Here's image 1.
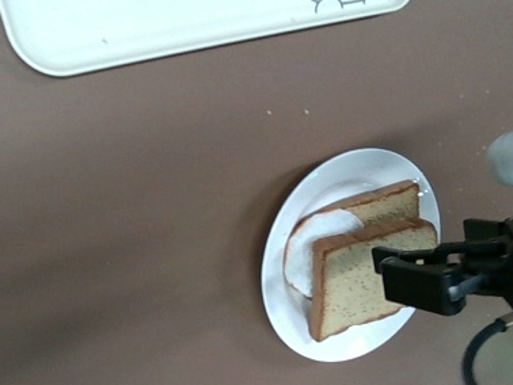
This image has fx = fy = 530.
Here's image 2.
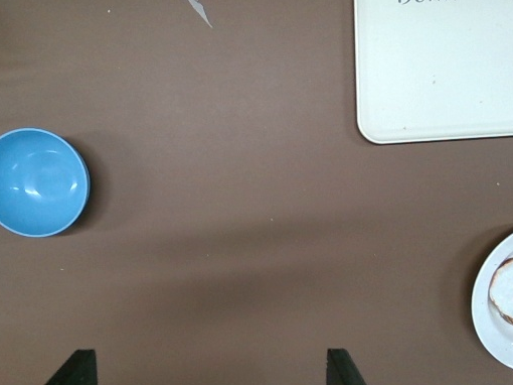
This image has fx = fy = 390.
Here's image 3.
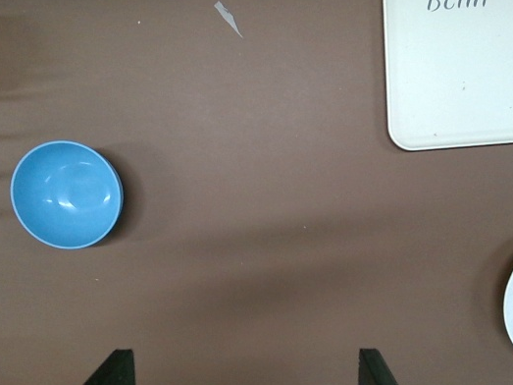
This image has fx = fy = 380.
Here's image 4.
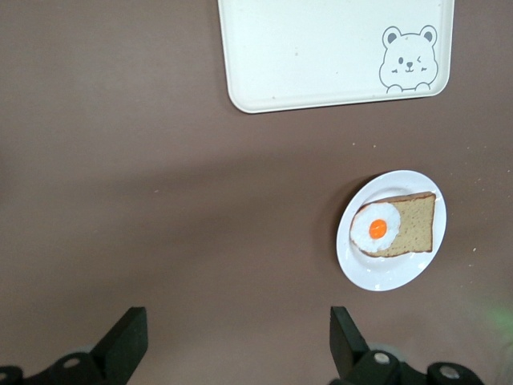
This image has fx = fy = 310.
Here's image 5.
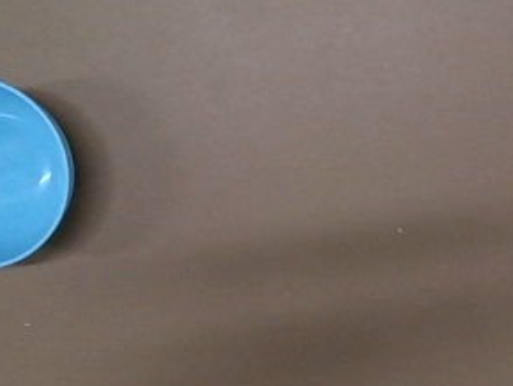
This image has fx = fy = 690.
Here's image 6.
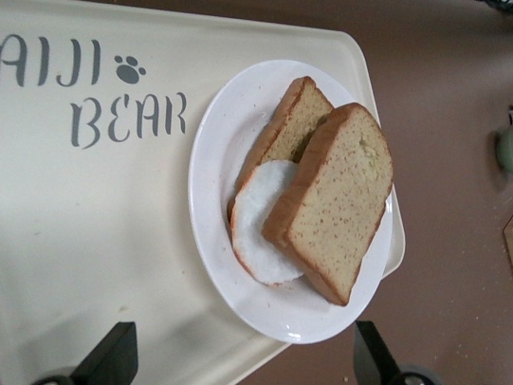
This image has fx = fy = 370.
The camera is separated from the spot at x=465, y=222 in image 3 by 52.3cm.
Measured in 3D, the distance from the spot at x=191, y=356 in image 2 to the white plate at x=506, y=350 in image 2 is 45.1cm.
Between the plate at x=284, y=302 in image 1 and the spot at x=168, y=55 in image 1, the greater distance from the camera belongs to the plate at x=284, y=302 in image 1.
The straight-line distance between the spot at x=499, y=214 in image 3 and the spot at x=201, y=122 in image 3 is 43.7cm.
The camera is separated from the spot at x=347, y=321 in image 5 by 53.5cm.
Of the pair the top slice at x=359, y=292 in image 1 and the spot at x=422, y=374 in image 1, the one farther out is the spot at x=422, y=374 in image 1.
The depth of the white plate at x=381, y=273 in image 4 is 57.1cm.
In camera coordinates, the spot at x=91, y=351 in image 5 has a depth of 55.8cm.
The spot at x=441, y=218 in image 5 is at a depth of 51.8cm.
